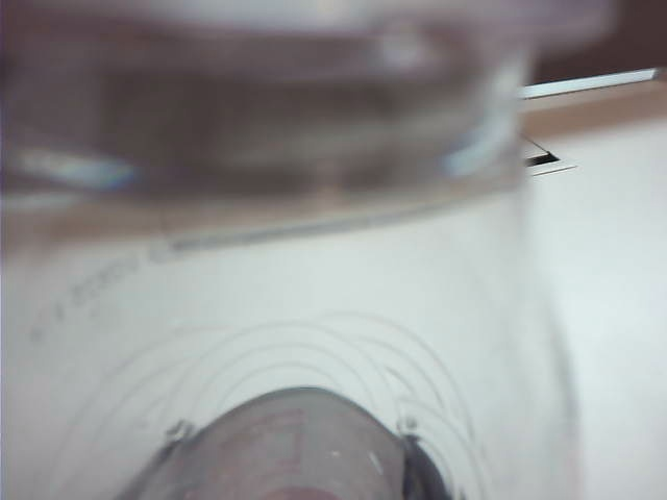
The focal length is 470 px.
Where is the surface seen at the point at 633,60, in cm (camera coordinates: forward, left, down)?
(61.9, -37.9, -24.9)

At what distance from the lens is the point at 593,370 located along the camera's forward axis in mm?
277

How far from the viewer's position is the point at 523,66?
1.823ft

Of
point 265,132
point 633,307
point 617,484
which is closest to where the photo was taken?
point 617,484

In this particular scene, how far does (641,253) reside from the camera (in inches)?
14.37

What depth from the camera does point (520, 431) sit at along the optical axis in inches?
9.64

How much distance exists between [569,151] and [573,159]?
0.018m

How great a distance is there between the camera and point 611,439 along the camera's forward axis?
0.244 m

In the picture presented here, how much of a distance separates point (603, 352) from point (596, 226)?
141 millimetres

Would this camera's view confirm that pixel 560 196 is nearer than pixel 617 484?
No

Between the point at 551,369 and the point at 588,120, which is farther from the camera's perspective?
the point at 588,120

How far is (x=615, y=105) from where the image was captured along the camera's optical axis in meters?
0.595

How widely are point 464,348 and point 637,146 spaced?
36.9 cm

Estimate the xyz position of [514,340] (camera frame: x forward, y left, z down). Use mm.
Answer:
(295, -107, 55)

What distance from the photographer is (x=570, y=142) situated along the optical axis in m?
0.510

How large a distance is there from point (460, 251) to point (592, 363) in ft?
0.391

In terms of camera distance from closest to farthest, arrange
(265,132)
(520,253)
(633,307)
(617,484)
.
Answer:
(617,484)
(633,307)
(520,253)
(265,132)

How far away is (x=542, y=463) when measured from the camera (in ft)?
0.764

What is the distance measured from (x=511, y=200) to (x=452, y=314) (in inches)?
6.36

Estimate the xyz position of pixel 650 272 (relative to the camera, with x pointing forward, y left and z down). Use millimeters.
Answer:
(347, -225, 15)

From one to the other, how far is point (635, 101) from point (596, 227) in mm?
323

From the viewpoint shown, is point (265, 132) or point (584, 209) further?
point (265, 132)

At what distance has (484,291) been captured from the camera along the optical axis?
328 mm
